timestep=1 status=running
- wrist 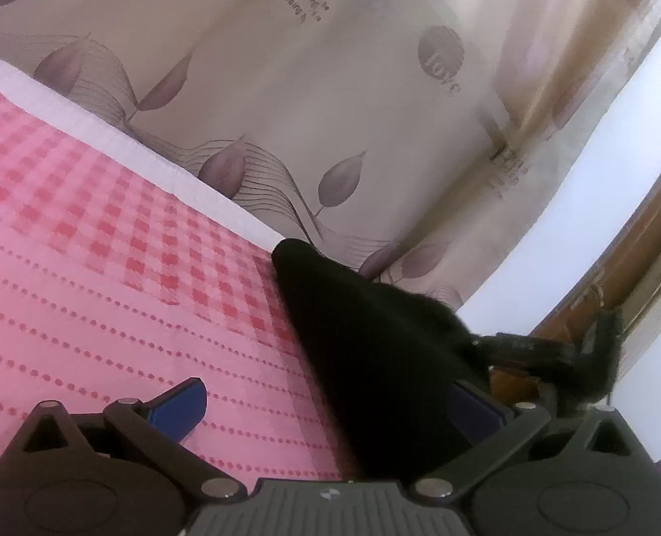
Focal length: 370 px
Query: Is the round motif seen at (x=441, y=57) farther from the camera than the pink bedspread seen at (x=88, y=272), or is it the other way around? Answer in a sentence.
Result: My answer is the round motif.
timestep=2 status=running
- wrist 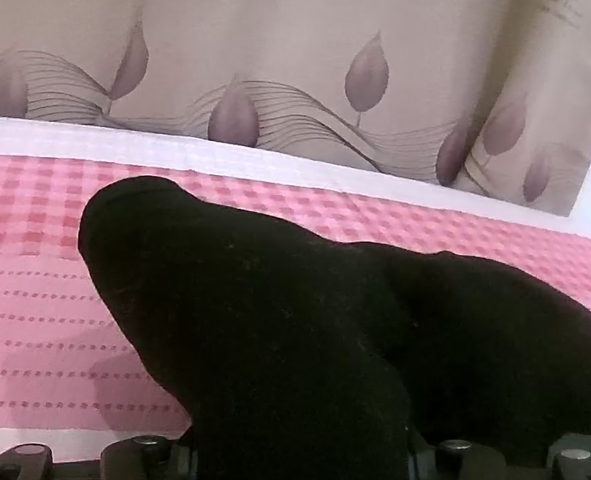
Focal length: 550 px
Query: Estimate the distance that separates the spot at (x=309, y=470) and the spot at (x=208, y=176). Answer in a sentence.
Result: The distance is about 16 inches.
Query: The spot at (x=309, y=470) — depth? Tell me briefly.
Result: Maybe 4 inches.
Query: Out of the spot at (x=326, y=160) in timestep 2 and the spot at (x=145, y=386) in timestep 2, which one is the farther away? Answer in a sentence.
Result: The spot at (x=326, y=160) in timestep 2 is deeper.
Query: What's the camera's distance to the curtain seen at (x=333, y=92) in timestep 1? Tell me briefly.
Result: Around 16 inches.
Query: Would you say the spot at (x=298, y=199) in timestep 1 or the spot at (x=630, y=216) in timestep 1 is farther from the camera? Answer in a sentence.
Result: It's the spot at (x=630, y=216) in timestep 1.
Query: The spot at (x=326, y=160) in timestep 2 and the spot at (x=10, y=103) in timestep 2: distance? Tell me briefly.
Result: Around 14 inches, point to point.
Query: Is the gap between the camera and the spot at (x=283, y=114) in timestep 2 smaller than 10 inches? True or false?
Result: False.
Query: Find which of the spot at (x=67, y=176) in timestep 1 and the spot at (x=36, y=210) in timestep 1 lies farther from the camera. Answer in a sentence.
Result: I'd go with the spot at (x=67, y=176) in timestep 1.
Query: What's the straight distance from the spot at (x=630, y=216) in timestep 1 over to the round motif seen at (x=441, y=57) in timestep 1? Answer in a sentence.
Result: That's roughly 35 inches.
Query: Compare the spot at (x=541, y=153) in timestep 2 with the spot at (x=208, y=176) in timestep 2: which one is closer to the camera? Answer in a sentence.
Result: The spot at (x=208, y=176) in timestep 2 is closer.
